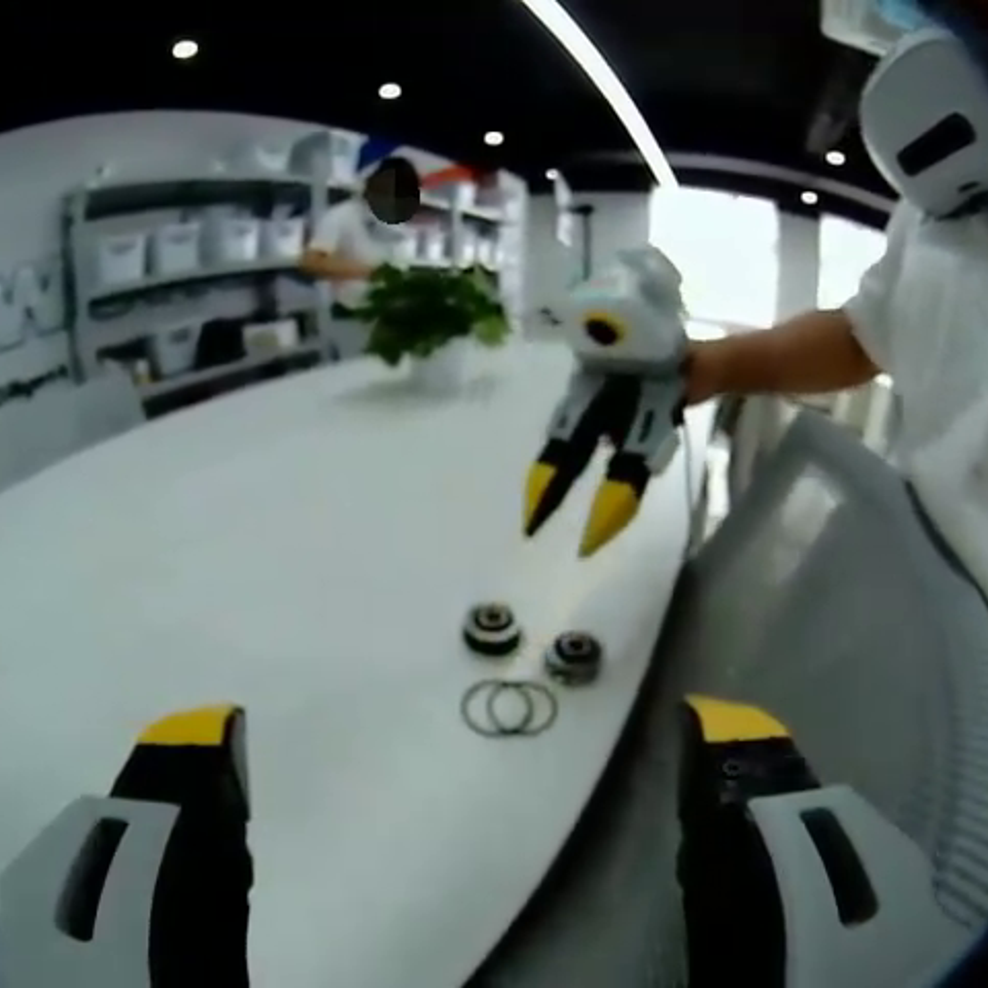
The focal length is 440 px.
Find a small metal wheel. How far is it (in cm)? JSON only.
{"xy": [490, 628], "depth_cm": 29.5}
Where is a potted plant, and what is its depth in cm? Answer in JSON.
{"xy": [422, 313], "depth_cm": 85.2}
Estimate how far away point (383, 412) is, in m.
0.842
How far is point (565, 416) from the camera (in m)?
0.287
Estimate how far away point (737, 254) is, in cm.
345.2
